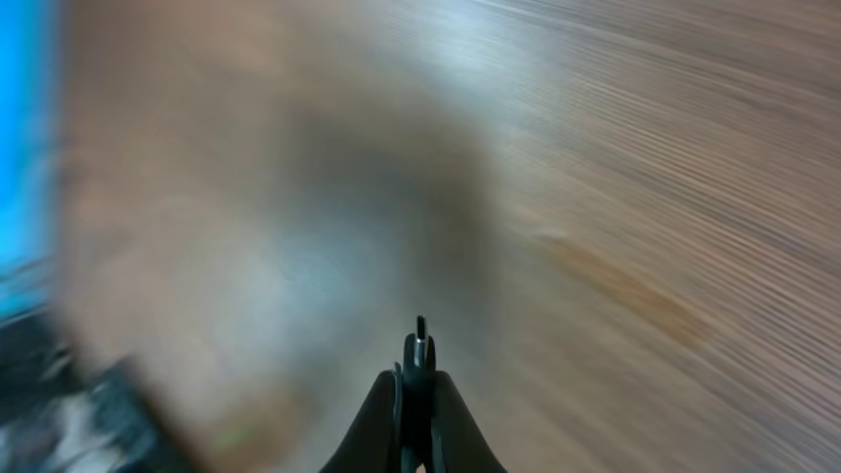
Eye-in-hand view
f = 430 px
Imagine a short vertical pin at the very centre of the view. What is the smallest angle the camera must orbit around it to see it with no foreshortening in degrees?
59
